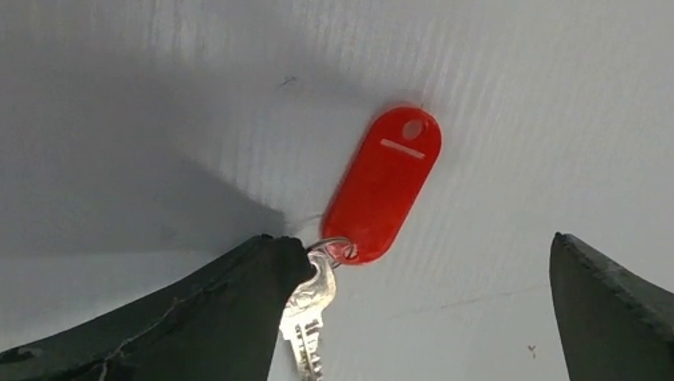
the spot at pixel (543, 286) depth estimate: 23.5 centimeters
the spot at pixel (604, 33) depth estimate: 18.3 centimeters
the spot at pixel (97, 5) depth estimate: 11.8 centimeters
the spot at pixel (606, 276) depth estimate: 10.3 centimeters
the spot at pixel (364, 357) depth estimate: 20.3 centimeters
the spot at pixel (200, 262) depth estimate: 15.5 centimeters
